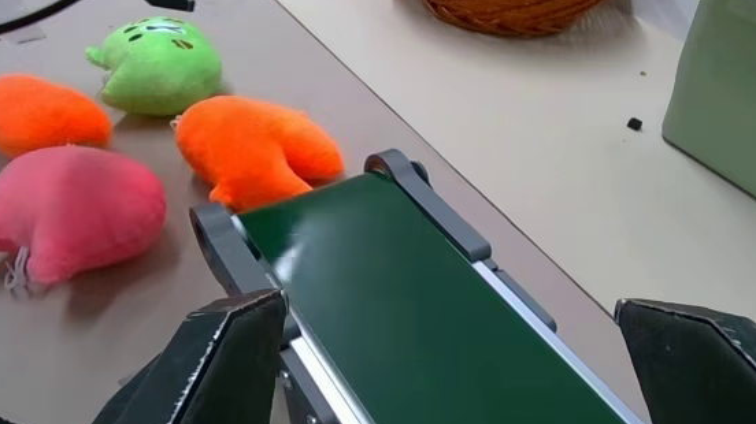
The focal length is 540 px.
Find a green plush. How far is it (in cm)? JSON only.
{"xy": [163, 66], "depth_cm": 38.7}
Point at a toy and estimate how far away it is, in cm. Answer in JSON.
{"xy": [254, 148], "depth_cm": 33.4}
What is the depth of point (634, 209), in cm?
41.1
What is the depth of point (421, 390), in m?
0.20
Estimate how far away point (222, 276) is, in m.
0.24
